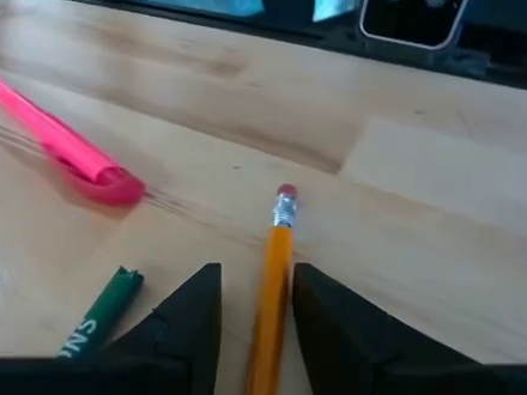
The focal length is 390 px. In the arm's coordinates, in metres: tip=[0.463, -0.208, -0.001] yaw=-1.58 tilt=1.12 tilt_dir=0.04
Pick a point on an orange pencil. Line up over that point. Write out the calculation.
Orange pencil: at (270, 292)
Where the gripper would land: (263, 285)
Gap right in the picture ≈ 0.002 m
Gap up in the picture ≈ -0.005 m
Picture right, in the arm's axes = (cos(yaw), sin(yaw)) = (cos(-1.58), sin(-1.58)) = (-0.009, -1.000)
Picture up, in the arm's axes = (-sin(yaw), cos(yaw)) = (1.000, -0.009)
Move = gap right × picture right + gap up × picture up = 0.002 × (-0.009, -1.000) + (-0.005) × (1.000, -0.009) = (-0.005, -0.002) m
Goal = tip + move = (0.463, -0.208) + (-0.005, -0.002) = (0.458, -0.210) m
Distance to move = √((-0.005)² + (-0.002)²) = 0.005 m
Lined up already (within 0.02 m)? 0.005 < 0.02, so yes
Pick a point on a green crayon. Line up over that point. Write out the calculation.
Green crayon: at (97, 321)
Where the gripper would land: (263, 285)
Gap right in the picture ≈ -0.044 m
Gap up in the picture ≈ -0.012 m
Picture right, in the arm's axes = (cos(yaw), sin(yaw)) = (cos(-1.58), sin(-1.58)) = (-0.009, -1.000)
Picture up, in the arm's axes = (-sin(yaw), cos(yaw)) = (1.000, -0.009)
Move = gap right × picture right + gap up × picture up = -0.044 × (-0.009, -1.000) + (-0.012) × (1.000, -0.009) = (-0.012, 0.044) m
Goal = tip + move = (0.463, -0.208) + (-0.012, 0.044) = (0.451, -0.164) m
Distance to move = √((-0.012)² + 0.044²) = 0.046 m
Lined up already (within 0.02 m)? 0.046 ≥ 0.02, so no
